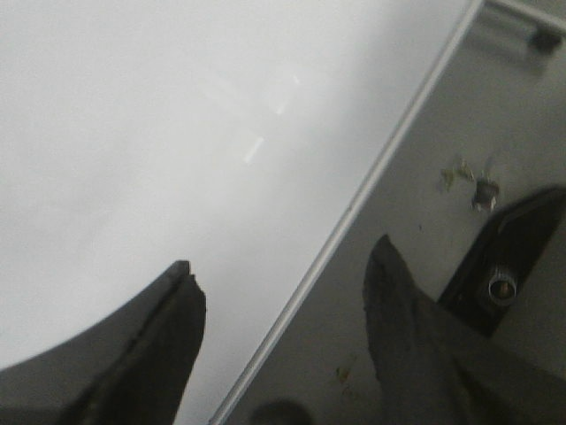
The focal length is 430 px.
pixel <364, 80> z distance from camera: 388 mm
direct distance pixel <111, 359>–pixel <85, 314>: 270 mm
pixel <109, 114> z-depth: 276 mm
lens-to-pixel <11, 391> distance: 62 mm
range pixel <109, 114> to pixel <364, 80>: 220 mm
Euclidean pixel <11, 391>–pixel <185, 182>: 263 mm
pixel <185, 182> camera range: 320 mm
